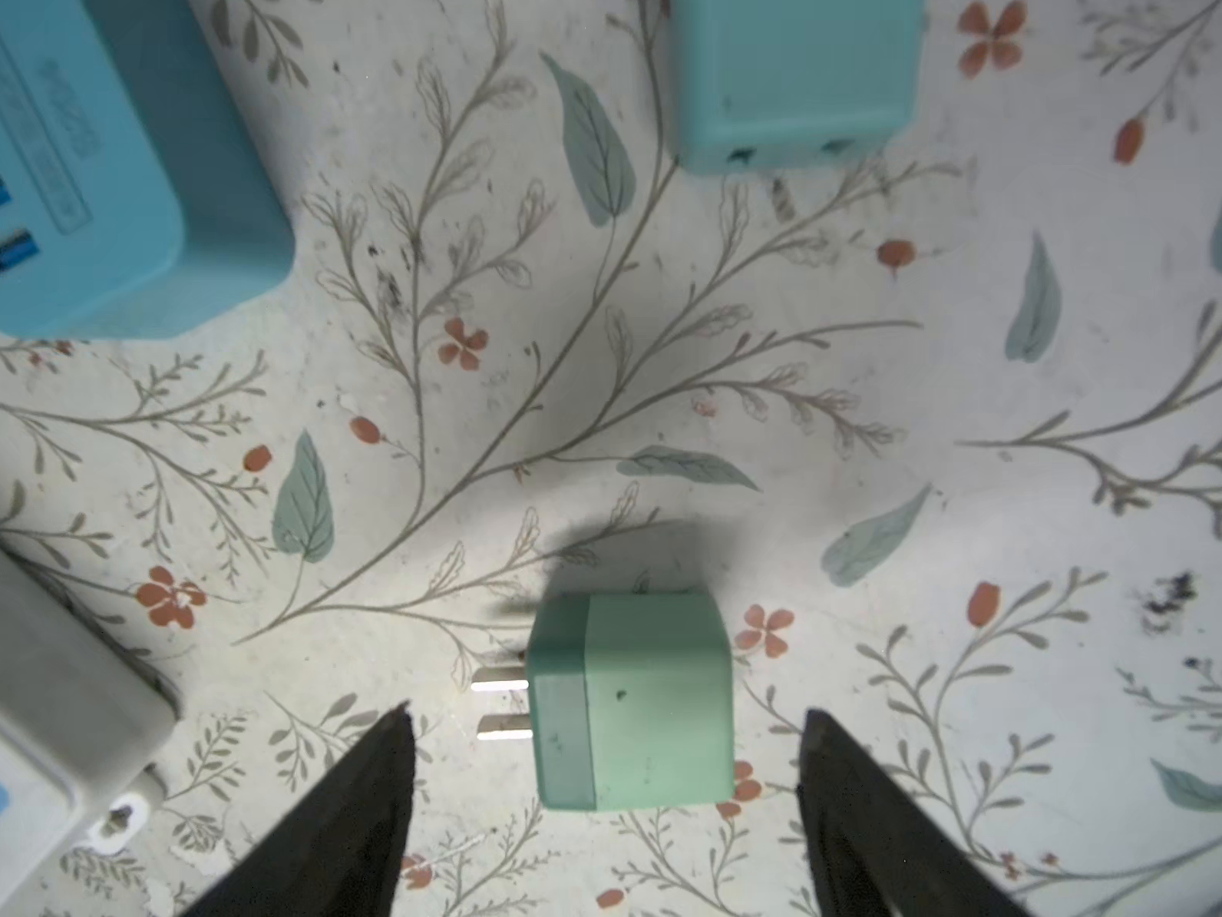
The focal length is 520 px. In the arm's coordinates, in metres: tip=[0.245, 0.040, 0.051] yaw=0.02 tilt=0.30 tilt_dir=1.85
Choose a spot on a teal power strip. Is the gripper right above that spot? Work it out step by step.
Teal power strip: at (78, 163)
Spot straight below the gripper: (607, 682)
Gap right in the image ≈ -0.097 m
Gap up in the image ≈ 0.096 m
Image right, in the arm's axes = (cos(yaw), sin(yaw)) = (cos(0.02), sin(0.02)) = (1.000, 0.020)
Image up, in the arm's axes = (-sin(yaw), cos(yaw)) = (-0.020, 1.000)
Move = gap right × image right + gap up × image up = -0.097 × (1.000, 0.020) + 0.096 × (-0.020, 1.000) = (-0.099, 0.094) m
New position = tip + move = (0.245, 0.040) + (-0.099, 0.094) = (0.146, 0.134) m
Distance to move = √((-0.099)² + 0.094²) = 0.137 m
Lined up (within 0.02 m)? 0.137 ≥ 0.02, so no
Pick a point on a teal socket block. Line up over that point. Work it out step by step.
Teal socket block: at (795, 89)
Spot straight below the gripper: (607, 682)
Gap right in the image ≈ 0.032 m
Gap up in the image ≈ 0.106 m
Image right, in the arm's axes = (cos(yaw), sin(yaw)) = (cos(0.02), sin(0.02)) = (1.000, 0.020)
Image up, in the arm's axes = (-sin(yaw), cos(yaw)) = (-0.020, 1.000)
Move = gap right × image right + gap up × image up = 0.032 × (1.000, 0.020) + 0.106 × (-0.020, 1.000) = (0.030, 0.107) m
New position = tip + move = (0.245, 0.040) + (0.030, 0.107) = (0.275, 0.147) m
Distance to move = √(0.030² + 0.107²) = 0.111 m
Lined up before the move (within 0.02 m)? 0.111 ≥ 0.02, so no
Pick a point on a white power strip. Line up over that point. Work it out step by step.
White power strip: at (32, 726)
Spot straight below the gripper: (607, 682)
Gap right in the image ≈ -0.140 m
Gap up in the image ≈ -0.020 m
Image right, in the arm's axes = (cos(yaw), sin(yaw)) = (cos(0.02), sin(0.02)) = (1.000, 0.020)
Image up, in the arm's axes = (-sin(yaw), cos(yaw)) = (-0.020, 1.000)
Move = gap right × image right + gap up × image up = -0.140 × (1.000, 0.020) + (-0.020) × (-0.020, 1.000) = (-0.140, -0.023) m
New position = tip + move = (0.245, 0.040) + (-0.140, -0.023) = (0.105, 0.017) m
Distance to move = √((-0.140)² + (-0.023)²) = 0.142 m
Lined up before the move (within 0.02 m)? 0.142 ≥ 0.02, so no
